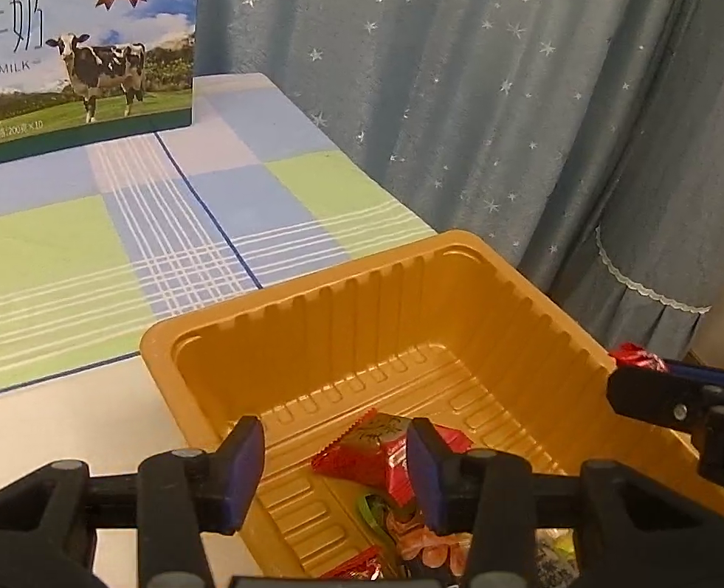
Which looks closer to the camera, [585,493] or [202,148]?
[585,493]

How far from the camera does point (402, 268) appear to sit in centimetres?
31.2

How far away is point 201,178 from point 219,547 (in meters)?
0.313

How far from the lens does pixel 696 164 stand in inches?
37.70

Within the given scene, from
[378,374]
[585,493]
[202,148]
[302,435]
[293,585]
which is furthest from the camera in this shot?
[202,148]

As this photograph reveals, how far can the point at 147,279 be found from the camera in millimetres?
347

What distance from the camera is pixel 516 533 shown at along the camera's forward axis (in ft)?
0.240

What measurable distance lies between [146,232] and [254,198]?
9.6cm

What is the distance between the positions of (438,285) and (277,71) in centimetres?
53.8

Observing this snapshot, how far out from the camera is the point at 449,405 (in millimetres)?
322

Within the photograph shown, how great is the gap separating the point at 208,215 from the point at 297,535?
10.13 inches

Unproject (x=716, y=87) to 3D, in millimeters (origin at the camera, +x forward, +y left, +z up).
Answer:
(861, -700, 402)

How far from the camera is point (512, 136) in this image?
1.057 metres

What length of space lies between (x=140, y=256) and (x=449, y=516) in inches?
12.75

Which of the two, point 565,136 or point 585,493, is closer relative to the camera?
point 585,493

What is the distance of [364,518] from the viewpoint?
252mm

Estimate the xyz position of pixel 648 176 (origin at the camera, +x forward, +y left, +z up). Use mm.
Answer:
(1080, -633, 257)

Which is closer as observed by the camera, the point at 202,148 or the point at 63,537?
the point at 63,537

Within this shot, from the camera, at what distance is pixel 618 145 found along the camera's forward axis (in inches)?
49.01

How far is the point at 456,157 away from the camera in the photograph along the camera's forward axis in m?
1.116

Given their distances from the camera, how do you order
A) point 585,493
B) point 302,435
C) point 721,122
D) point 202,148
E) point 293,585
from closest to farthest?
point 293,585 < point 585,493 < point 302,435 < point 202,148 < point 721,122

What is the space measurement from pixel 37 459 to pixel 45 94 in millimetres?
329

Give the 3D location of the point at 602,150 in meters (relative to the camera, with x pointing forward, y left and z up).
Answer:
(1.194, -0.575, 0.341)
